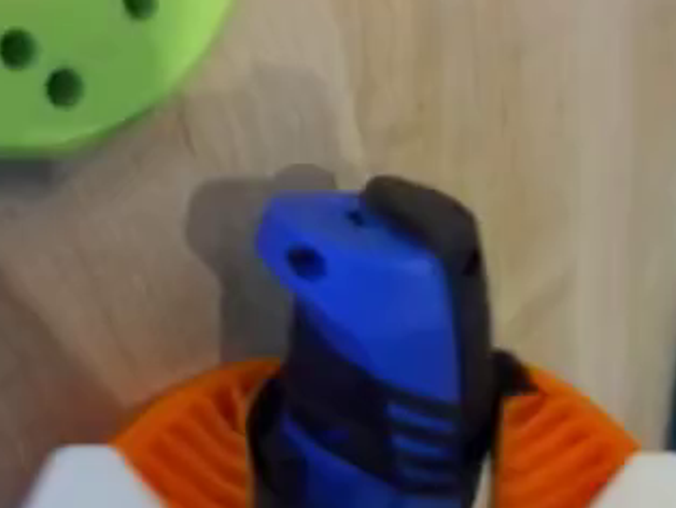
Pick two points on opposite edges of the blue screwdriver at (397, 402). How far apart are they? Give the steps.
Real size ≈ 5.4 cm
Edges: (257, 399), (498, 405)
Size in pixels = √((498 − 257)² + (405 − 399)²) = 241 px
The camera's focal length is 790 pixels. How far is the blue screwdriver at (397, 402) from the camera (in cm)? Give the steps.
Depth = focal length × real size / size in pixels = 790 × 5.4 / 241 = 17.7 cm
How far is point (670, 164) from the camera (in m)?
0.321
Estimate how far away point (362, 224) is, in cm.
16.8
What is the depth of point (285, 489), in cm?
17.8
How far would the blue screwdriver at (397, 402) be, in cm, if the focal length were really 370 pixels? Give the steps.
Depth = focal length × real size / size in pixels = 370 × 5.4 / 241 = 8.3 cm
